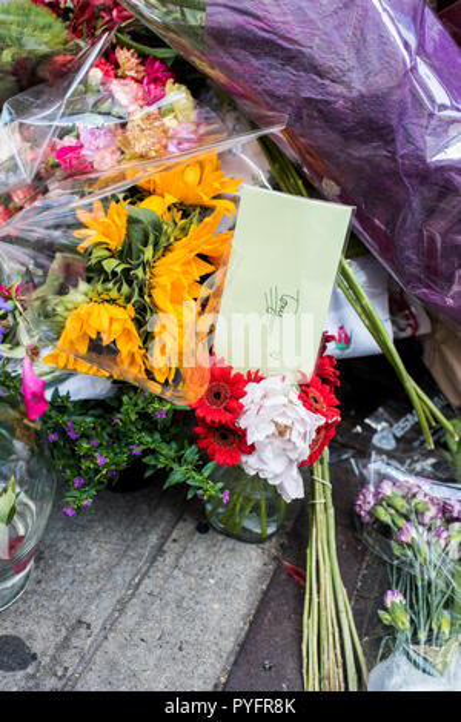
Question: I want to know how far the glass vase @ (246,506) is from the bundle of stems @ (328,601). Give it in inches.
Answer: 5.7 in

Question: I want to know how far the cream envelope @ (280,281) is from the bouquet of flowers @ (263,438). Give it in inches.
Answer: 6.7 in

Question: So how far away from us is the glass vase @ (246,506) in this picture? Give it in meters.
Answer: 1.102 m

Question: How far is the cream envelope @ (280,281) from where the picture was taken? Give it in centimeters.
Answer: 99.0 cm

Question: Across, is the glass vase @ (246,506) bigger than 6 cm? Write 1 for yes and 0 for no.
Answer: 1

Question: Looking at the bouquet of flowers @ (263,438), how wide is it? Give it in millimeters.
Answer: 143 mm

